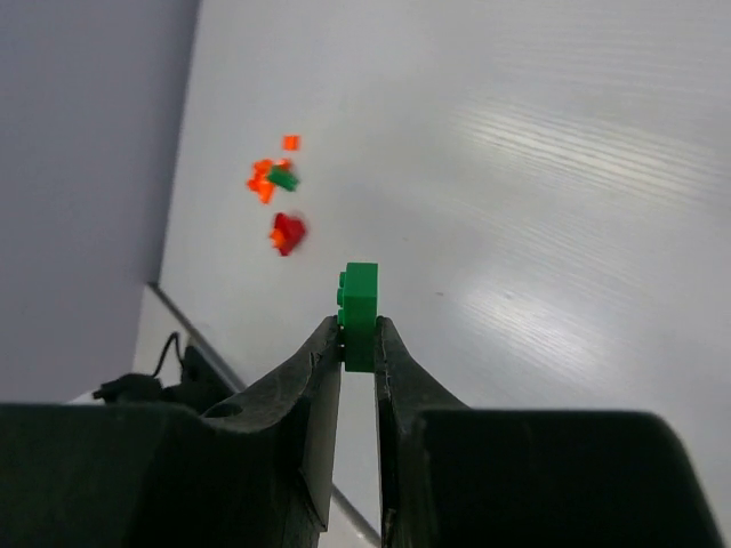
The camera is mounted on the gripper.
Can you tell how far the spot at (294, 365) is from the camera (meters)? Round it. 0.10 m.
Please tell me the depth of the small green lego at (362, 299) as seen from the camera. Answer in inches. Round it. 5 in.
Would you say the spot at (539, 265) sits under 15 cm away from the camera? No.
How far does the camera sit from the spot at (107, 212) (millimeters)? 724 mm.
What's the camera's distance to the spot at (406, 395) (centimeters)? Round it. 8 cm.
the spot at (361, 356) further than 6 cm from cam Yes.
